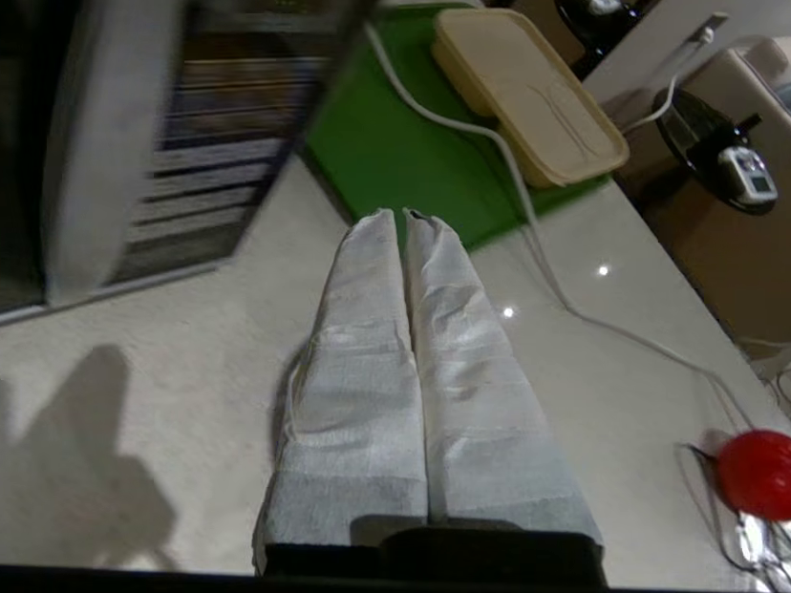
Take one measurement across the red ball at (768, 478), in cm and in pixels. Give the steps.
Actual span ≈ 7.1 cm
Opposite edges: (768, 431), (768, 519)
Span in the image = 519 - 431 = 88 px
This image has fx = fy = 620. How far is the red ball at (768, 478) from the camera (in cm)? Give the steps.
Distance from the camera = focal length × actual span / span in the image = 620 × 7.1 / 88 = 50.0 cm
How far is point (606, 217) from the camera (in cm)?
69.0
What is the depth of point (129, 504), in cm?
34.2
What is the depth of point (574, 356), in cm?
56.7
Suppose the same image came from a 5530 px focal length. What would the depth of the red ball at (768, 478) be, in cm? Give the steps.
Distance from the camera = focal length × actual span / span in the image = 5530 × 7.1 / 88 = 446.2 cm
